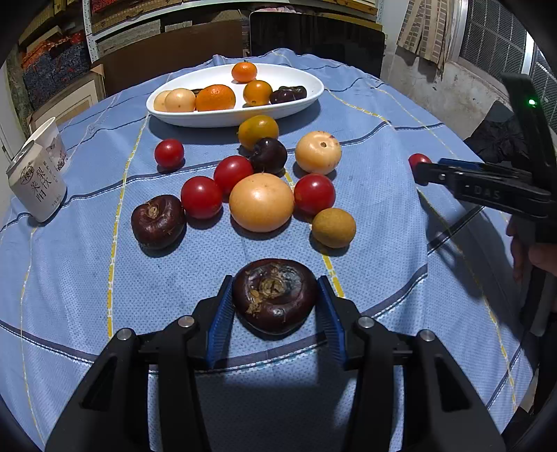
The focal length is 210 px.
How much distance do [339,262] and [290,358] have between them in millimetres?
70

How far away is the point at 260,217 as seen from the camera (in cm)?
13.2

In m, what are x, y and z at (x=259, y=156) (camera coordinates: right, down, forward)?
(-0.012, -0.057, 0.161)

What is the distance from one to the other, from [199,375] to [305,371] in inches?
2.33

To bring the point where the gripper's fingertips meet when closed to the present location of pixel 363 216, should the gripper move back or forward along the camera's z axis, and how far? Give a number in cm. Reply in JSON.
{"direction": "forward", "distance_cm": 3.0}

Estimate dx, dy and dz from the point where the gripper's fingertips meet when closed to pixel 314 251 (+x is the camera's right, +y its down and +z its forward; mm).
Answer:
(27, -20, 11)

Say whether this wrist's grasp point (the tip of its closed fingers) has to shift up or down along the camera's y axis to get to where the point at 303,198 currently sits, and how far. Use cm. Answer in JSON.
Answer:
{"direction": "up", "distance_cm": 5.6}

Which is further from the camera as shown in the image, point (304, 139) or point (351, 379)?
point (304, 139)

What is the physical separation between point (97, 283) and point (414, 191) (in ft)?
0.944

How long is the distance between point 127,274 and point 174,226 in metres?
0.053

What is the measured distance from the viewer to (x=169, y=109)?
0.628ft

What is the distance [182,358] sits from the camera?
0.184 ft

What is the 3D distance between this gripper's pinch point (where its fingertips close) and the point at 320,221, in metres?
0.049

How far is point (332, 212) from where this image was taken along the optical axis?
5.15 inches

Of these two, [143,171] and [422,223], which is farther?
[143,171]

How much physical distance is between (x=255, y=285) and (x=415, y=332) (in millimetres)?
95

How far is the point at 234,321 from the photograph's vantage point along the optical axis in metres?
0.114

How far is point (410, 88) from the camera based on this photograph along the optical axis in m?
1.071

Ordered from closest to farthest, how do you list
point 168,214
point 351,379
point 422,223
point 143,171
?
point 351,379
point 168,214
point 422,223
point 143,171

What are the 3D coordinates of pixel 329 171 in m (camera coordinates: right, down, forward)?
(0.046, -0.049, 0.171)

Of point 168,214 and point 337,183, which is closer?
point 168,214

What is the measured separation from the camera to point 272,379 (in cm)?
9.6

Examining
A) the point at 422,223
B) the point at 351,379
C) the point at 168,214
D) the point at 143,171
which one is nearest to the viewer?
the point at 351,379

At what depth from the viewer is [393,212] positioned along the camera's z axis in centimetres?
16.3

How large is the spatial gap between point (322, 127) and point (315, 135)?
0.277ft

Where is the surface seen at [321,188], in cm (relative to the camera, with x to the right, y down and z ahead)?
(3.1, -2.8, 14.1)

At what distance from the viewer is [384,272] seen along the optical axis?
134mm
